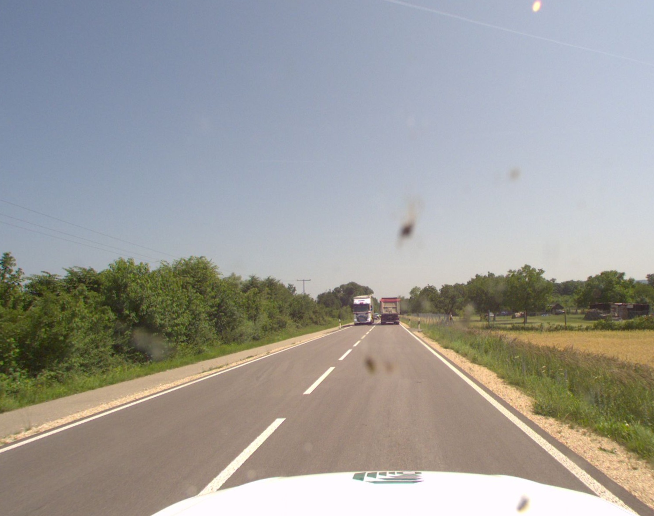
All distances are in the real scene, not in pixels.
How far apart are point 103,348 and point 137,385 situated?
11.7 ft

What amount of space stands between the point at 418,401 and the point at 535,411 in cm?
191

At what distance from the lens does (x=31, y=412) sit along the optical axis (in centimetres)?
950

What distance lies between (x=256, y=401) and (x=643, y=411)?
6.29 metres

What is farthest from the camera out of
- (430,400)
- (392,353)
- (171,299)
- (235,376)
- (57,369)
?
(171,299)

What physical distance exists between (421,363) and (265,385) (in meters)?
5.04

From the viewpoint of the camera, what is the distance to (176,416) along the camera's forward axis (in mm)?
7016

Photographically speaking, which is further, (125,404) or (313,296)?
(313,296)

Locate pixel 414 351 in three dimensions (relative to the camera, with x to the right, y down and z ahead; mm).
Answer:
(3507, 3641, 16030)

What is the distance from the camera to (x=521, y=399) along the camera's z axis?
710 centimetres

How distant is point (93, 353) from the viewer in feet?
47.6

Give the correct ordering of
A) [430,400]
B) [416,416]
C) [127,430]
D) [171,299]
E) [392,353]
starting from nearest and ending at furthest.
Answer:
[416,416], [127,430], [430,400], [392,353], [171,299]

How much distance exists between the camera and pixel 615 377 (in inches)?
231

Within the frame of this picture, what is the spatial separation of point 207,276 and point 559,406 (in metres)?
28.8

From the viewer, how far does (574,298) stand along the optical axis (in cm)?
7101

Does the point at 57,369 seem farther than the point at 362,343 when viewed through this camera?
No

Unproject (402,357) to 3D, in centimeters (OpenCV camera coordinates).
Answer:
(261, 336, 1393)

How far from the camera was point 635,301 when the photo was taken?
64271 mm

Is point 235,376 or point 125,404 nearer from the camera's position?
point 125,404

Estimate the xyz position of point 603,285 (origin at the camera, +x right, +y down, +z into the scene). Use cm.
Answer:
(4778, 444, 6721)

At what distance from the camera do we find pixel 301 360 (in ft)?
48.2

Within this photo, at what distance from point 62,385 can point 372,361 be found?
28.1ft

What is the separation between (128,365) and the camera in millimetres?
15554
